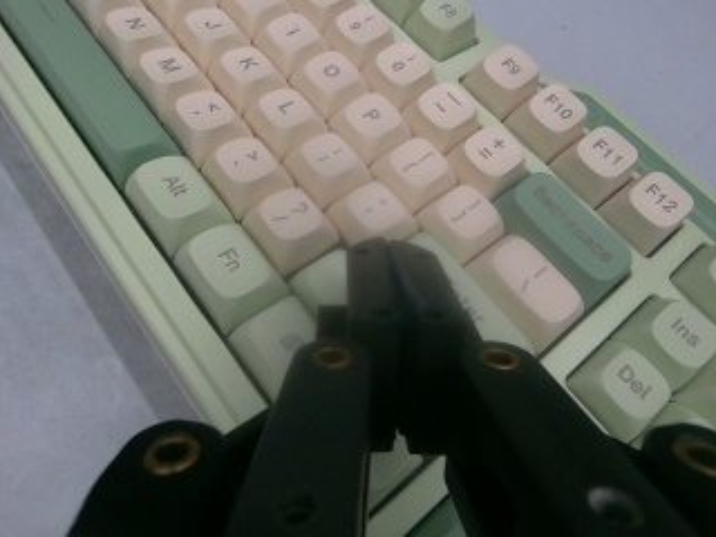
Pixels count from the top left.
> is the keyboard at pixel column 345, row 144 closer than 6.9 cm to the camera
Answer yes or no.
No.
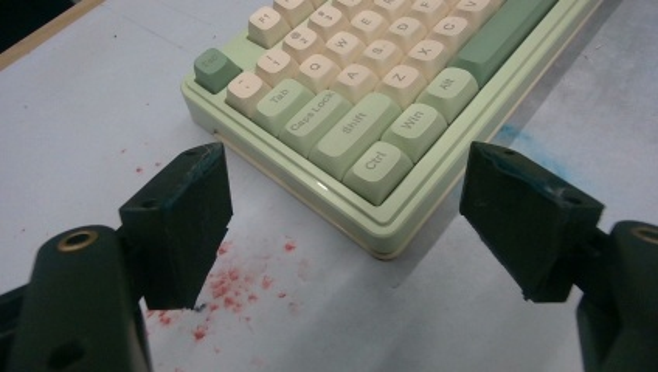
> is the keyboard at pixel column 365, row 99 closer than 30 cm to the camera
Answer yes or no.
Yes.
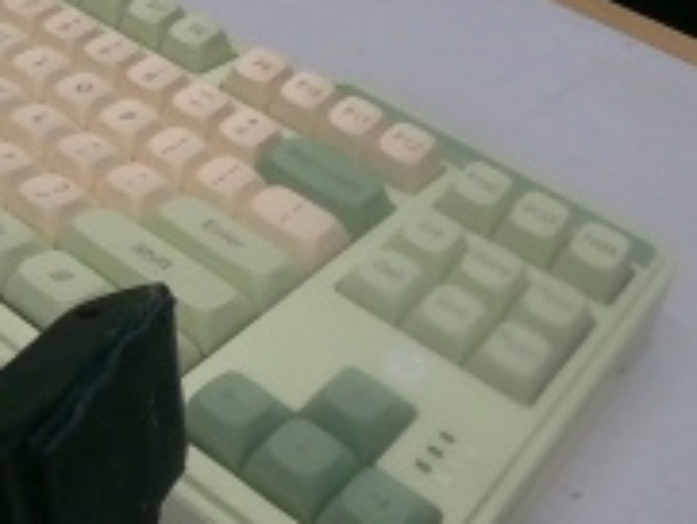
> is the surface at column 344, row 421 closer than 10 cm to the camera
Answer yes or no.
No.
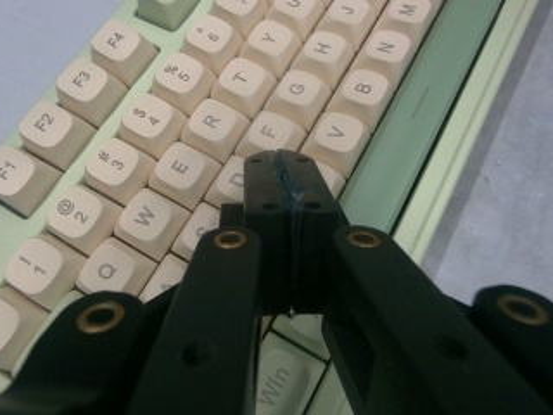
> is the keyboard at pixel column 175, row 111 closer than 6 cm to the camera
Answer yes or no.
No.
